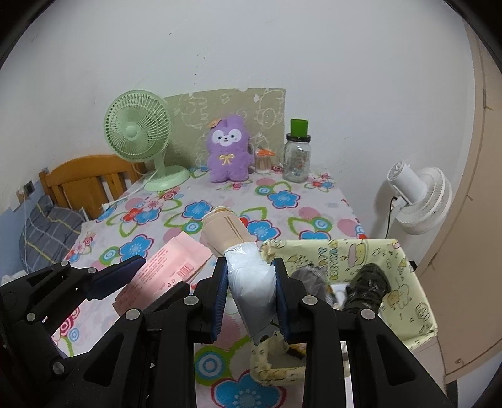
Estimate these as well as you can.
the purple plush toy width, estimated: 5.0 inches.
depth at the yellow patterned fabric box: 6.6 inches.
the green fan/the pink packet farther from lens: The green fan.
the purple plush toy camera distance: 21.8 inches.
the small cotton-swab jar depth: 23.9 inches.
